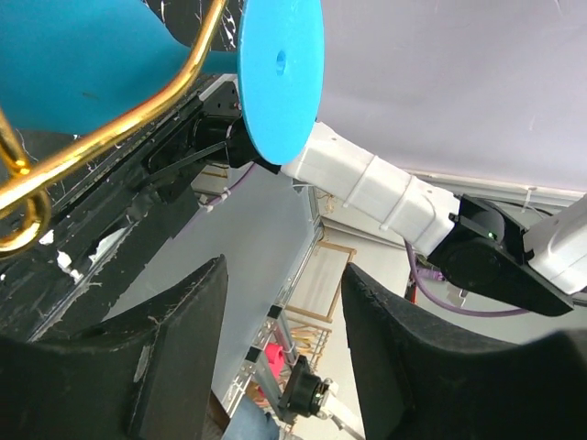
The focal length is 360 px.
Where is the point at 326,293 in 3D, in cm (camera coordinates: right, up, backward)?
(28.2, -51.4, -259.2)

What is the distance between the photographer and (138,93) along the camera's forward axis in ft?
0.510

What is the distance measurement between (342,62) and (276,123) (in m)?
0.550

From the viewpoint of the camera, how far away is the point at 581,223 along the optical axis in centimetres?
31.7

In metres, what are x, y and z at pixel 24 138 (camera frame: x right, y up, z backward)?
(-0.211, 0.067, -0.284)

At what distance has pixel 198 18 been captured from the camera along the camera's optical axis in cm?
43.9

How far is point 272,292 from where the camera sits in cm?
81.6

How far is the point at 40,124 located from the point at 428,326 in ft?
0.632

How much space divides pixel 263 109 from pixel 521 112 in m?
0.593

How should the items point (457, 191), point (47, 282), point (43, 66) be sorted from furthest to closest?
1. point (457, 191)
2. point (47, 282)
3. point (43, 66)

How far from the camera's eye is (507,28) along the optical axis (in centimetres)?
48.9

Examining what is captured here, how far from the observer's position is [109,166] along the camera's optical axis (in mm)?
363

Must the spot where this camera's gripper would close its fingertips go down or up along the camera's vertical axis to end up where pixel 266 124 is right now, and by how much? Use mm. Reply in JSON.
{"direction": "up", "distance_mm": 54}

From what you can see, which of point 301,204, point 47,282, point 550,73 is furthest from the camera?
point 301,204

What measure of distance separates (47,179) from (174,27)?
1.351 feet

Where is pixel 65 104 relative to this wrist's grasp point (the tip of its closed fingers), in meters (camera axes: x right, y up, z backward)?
(-0.096, 0.071, -0.008)

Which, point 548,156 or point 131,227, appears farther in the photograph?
point 548,156

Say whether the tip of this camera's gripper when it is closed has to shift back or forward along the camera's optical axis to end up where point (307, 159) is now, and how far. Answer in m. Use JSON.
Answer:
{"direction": "forward", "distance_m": 0.243}

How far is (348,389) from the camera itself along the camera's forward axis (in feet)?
6.917

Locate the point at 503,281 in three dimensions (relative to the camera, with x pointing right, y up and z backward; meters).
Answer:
(0.213, -0.058, -0.348)

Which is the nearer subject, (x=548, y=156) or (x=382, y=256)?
(x=548, y=156)

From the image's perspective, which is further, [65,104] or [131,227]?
[131,227]

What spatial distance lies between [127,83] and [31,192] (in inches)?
4.14

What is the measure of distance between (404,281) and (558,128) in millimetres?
2145

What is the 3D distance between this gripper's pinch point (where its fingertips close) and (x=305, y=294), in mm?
2515

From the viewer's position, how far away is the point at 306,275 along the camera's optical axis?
8.934ft

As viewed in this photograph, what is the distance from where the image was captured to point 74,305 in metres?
0.354
